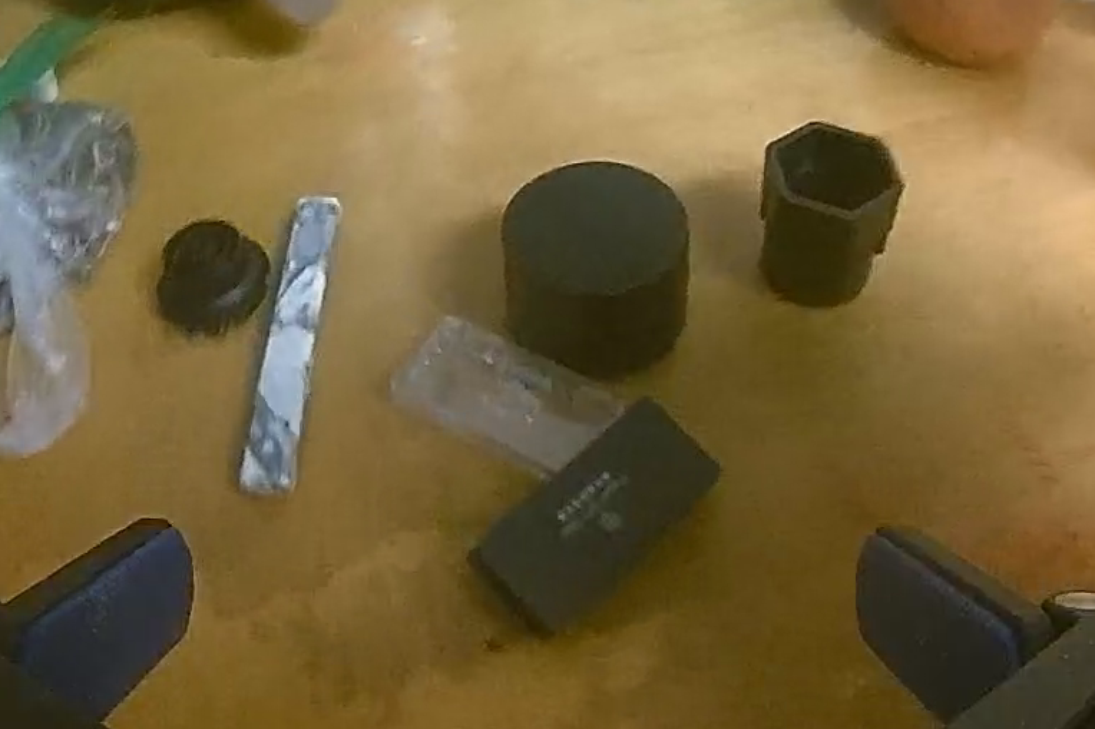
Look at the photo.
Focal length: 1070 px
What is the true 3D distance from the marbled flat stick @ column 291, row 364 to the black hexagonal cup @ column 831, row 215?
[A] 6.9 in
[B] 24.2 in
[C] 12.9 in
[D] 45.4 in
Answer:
[A]
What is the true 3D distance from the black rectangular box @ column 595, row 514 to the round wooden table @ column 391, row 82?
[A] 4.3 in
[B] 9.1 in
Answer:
[B]
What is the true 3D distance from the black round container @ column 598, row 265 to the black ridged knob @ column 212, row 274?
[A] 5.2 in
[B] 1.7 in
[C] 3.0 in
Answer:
[A]
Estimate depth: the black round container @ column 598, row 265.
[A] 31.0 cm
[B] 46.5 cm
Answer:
[A]
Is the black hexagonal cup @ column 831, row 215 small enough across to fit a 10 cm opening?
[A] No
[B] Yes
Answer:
[B]
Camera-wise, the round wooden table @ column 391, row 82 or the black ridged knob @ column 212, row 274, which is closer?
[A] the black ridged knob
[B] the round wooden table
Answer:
[A]
